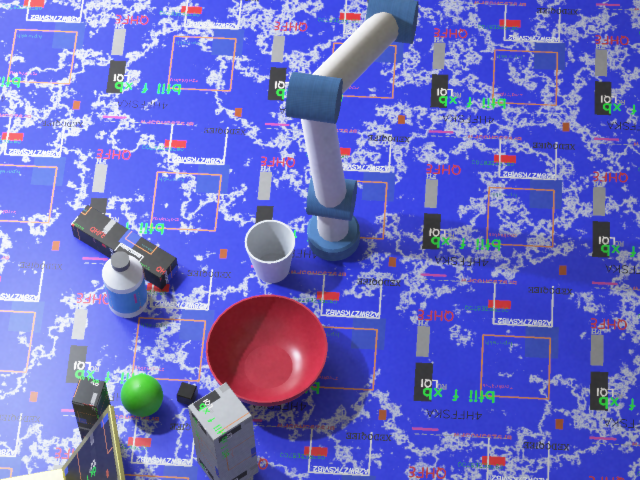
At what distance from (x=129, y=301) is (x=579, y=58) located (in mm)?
892

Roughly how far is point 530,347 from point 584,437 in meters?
0.176

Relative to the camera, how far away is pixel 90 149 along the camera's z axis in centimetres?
396.0

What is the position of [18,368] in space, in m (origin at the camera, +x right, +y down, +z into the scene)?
(-0.479, 0.204, 3.756)

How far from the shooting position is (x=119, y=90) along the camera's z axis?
401.9cm

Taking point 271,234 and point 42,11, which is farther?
point 42,11

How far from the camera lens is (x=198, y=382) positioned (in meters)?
3.735

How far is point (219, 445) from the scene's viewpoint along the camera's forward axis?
3.490 m

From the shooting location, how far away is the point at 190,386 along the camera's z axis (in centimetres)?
370.3

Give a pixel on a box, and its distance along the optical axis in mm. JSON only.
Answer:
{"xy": [223, 436], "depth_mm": 3475}

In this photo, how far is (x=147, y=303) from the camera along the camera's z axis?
380.9 cm

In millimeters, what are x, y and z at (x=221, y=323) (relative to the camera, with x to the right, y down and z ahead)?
(-155, 132, 3727)

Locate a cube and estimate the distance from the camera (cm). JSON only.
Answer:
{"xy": [187, 393], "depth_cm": 369.7}

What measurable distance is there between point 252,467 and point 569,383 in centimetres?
51.9

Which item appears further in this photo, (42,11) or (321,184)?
(42,11)

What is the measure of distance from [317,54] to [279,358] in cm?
58.9

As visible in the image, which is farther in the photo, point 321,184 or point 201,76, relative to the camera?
point 201,76

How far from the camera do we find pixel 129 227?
3.882 m

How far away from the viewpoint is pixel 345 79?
3.370 metres
